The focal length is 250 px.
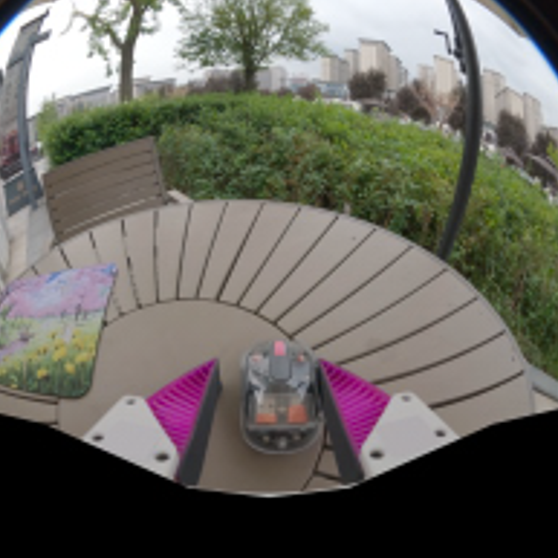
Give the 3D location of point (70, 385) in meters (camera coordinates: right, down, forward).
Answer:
(-0.202, 0.109, 0.164)

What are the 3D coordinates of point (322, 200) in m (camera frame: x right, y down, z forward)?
(0.326, -0.577, 1.802)

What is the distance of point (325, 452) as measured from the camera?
159mm

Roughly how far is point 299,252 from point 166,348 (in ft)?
0.727

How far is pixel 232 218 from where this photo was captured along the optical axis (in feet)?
1.432

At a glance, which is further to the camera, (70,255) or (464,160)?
(464,160)

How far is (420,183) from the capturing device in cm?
124.5

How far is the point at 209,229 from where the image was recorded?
1.324 ft

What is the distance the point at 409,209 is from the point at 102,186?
5.078 ft

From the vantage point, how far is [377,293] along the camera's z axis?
0.989 feet

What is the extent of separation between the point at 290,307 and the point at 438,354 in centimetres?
17.7

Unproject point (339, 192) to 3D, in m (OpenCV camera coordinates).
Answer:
(0.433, -0.608, 1.681)

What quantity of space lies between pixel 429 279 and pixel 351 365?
204mm

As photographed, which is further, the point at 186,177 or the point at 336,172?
the point at 186,177

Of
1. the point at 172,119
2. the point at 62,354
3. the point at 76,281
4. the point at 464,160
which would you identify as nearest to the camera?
the point at 62,354

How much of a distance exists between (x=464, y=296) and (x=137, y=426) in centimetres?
39.8

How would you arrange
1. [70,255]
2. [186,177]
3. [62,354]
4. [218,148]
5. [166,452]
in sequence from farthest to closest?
[186,177], [218,148], [70,255], [62,354], [166,452]

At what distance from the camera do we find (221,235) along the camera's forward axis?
1.278 ft

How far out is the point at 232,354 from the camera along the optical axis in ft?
0.747

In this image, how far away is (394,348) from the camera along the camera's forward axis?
0.237 meters

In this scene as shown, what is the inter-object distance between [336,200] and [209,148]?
4.280 feet

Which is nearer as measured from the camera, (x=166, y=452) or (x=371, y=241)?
(x=166, y=452)

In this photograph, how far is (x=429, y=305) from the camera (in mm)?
286
